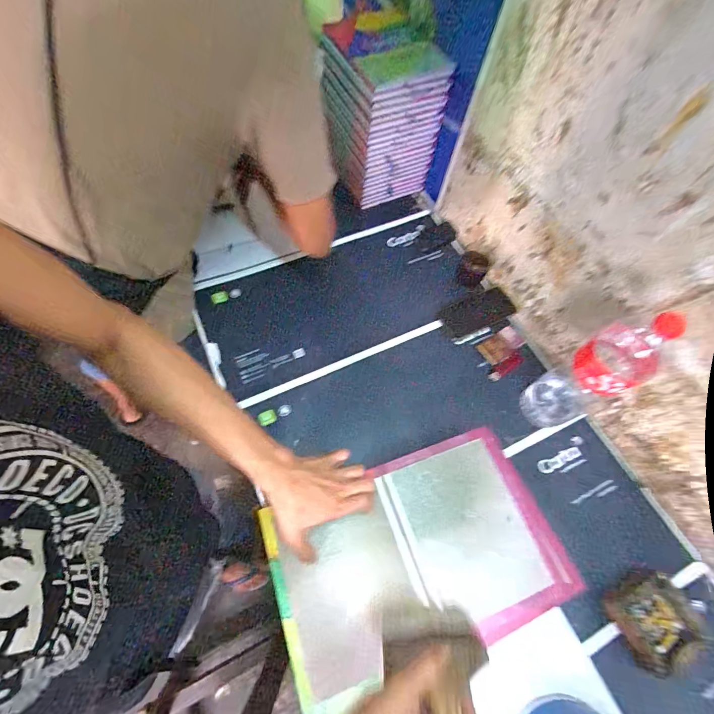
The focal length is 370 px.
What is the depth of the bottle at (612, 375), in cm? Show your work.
Opposite edges: (520, 409), (686, 324)
Physical size ≈ 29.7 cm
Apparent size = √((686 - 520)² + (409 - 324)²) = 186 px
Depth = focal length × physical size / apparent size = 370 × 29.7 / 186 = 59.1 cm
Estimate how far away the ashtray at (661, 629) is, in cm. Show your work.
Opposite edges: (627, 573), (684, 667)
Physical size ≈ 16.8 cm
Apparent size = √((684 - 627)² + (667 - 573)²) = 110 px
Depth = focal length × physical size / apparent size = 370 × 16.8 / 110 = 56.5 cm
